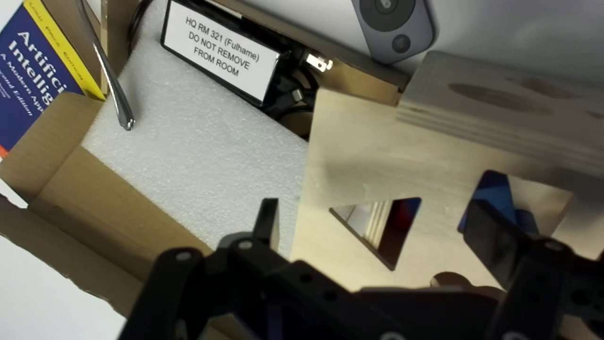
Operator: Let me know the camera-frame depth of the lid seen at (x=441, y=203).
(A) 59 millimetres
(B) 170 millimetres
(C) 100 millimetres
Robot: (B)
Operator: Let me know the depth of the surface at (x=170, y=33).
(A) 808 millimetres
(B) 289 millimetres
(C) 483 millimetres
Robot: (B)
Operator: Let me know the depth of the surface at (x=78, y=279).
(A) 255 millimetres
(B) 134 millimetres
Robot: (A)
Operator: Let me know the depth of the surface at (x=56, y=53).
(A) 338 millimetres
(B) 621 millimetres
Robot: (A)
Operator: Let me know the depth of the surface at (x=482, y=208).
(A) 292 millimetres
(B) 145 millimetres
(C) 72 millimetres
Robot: (B)
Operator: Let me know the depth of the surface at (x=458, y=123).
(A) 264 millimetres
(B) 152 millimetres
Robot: (B)
